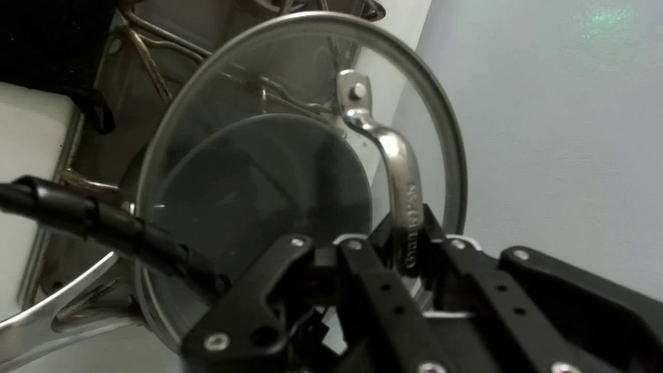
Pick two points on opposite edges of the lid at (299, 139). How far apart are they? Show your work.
Actual size ≈ 13.4 cm
Edges: (141, 172), (450, 108)
Apparent size = sqrt((450 - 141)^2 + (172 - 108)^2) = 316 px
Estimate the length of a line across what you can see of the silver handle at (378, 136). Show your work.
Actual size ≈ 6.8 cm
Edges: (356, 72), (417, 245)
Apparent size = sqrt((417 - 356)^2 + (245 - 72)^2) = 183 px
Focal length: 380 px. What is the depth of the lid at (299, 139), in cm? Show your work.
Distance = focal length * actual size / apparent size = 380 * 13.4 / 316 = 16.1 cm
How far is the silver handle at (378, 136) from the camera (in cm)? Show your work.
Distance = focal length * actual size / apparent size = 380 * 6.8 / 183 = 14.1 cm
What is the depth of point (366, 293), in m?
0.094
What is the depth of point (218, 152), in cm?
14.6
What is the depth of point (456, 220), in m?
0.201
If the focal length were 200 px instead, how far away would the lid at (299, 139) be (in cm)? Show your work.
Distance = focal length * actual size / apparent size = 200 * 13.4 / 316 = 8.5 cm
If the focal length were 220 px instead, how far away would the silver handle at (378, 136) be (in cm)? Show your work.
Distance = focal length * actual size / apparent size = 220 * 6.8 / 183 = 8.2 cm
